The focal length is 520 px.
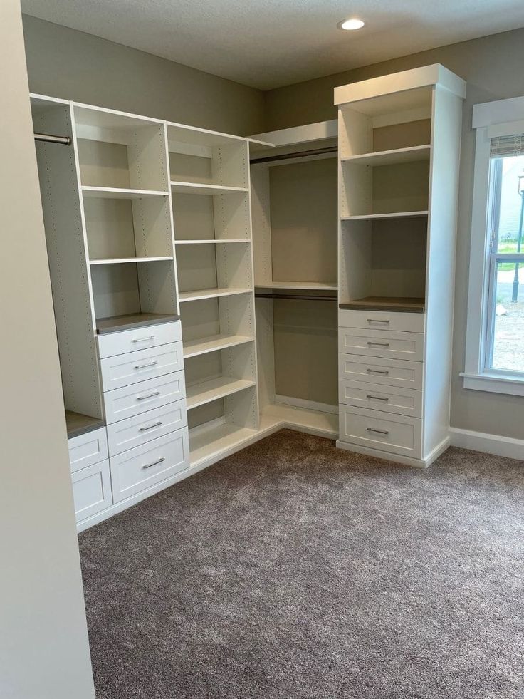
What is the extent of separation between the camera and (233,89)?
13.0 ft

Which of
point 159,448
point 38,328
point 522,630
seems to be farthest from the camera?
point 159,448

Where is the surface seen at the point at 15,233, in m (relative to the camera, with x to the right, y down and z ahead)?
(-0.48, -0.22, 1.01)

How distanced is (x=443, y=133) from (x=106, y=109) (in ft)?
6.26

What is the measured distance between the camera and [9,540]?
3.53ft

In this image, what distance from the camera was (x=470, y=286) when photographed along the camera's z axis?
346 centimetres

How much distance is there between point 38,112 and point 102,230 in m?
0.72

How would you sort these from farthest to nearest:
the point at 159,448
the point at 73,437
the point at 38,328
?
1. the point at 159,448
2. the point at 73,437
3. the point at 38,328

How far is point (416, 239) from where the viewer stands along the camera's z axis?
11.7ft

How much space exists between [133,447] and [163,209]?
1388 mm

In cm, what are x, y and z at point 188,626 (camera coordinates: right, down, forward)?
(-29, 108, 203)

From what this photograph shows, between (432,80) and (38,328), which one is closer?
(38,328)

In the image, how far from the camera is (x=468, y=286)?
3465mm

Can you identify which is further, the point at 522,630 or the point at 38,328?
the point at 522,630

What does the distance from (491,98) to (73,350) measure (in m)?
2.91

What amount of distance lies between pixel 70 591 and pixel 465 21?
335 centimetres

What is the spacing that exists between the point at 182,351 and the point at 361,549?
1.55m

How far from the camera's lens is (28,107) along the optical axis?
1019 millimetres

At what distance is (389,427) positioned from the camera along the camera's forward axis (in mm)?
3457

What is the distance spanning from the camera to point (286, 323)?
175 inches

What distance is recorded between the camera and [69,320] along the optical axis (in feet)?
9.29

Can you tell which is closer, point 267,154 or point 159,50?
point 159,50

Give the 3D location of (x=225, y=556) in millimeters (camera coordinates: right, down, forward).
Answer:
(-174, 983, 2482)
